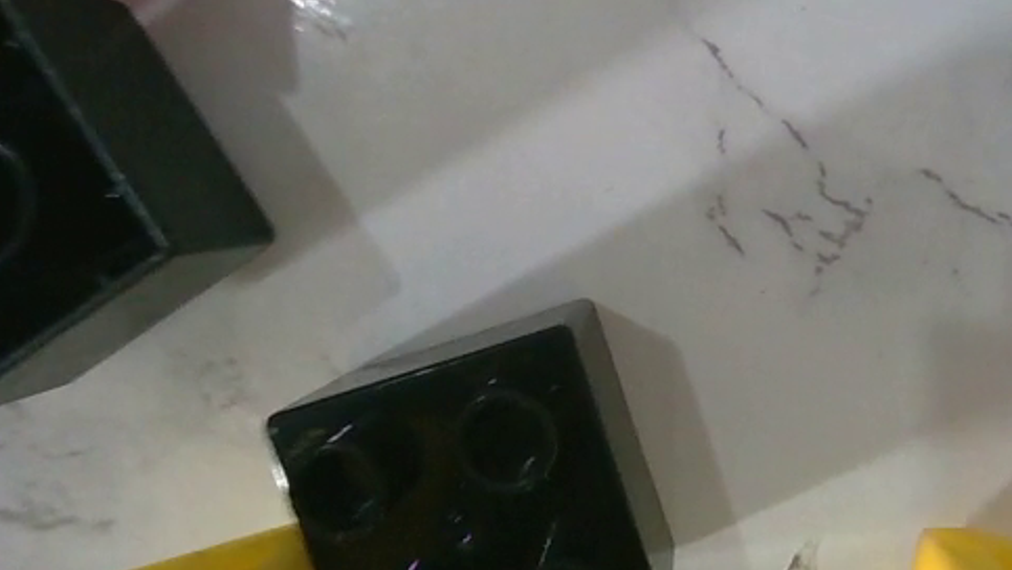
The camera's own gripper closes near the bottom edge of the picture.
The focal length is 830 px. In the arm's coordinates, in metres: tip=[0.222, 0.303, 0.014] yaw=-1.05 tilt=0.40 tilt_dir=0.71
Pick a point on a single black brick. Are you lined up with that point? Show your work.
Single black brick: pixel (474, 506)
Going straight down, the gripper lands at: (635, 568)
Error right in the image ≈ -0.013 m
Error up in the image ≈ 0.013 m
Image right, in the arm's axes = (cos(yaw), sin(yaw)) = (cos(-1.05), sin(-1.05)) = (0.498, -0.867)
Image up, in the arm's axes = (-sin(yaw), cos(yaw)) = (0.867, 0.498)
Move = error right × image right + error up × image up = -0.013 × (0.498, -0.867) + 0.013 × (0.867, 0.498) = (0.005, 0.018) m
Target = tip + move = (0.222, 0.303) + (0.005, 0.018) = (0.227, 0.321) m
Distance to move = √(0.005² + 0.018²) = 0.019 m
Lined up (within 0.02 m)? 0.019 < 0.02, so yes
